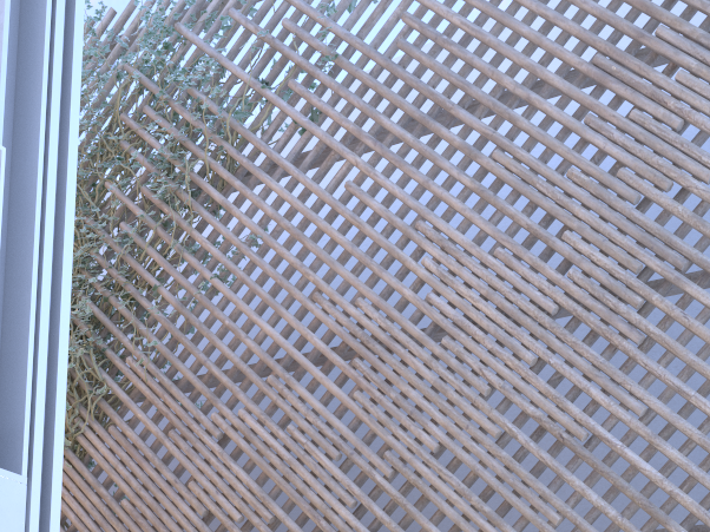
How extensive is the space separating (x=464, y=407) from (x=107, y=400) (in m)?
1.53

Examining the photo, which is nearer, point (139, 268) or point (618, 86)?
point (618, 86)

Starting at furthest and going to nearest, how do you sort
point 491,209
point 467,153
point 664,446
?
point 491,209
point 467,153
point 664,446

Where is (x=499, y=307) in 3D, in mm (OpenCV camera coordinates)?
(460, 126, 3304)

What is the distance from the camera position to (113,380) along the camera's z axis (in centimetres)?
393

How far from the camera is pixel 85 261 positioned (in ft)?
13.8

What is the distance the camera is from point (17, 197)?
5.91ft

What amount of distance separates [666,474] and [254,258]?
1.72 metres

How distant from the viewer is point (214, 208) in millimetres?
4121

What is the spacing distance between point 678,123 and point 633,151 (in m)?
0.14

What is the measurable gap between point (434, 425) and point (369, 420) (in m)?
0.24

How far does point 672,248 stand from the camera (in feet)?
10.3

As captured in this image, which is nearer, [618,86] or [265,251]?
[618,86]

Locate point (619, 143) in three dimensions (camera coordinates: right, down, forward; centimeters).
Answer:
(82, -34, 338)

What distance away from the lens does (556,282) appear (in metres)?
3.25

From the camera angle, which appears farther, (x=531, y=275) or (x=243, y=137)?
(x=243, y=137)

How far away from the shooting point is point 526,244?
11.3 feet

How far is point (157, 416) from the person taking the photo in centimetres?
381

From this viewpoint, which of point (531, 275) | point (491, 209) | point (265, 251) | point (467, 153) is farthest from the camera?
point (491, 209)

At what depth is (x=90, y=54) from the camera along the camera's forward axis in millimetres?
4501

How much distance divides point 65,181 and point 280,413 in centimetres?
345

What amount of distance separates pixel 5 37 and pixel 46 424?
0.60m

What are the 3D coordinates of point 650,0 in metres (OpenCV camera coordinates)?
(0.94, -0.77, 3.66)
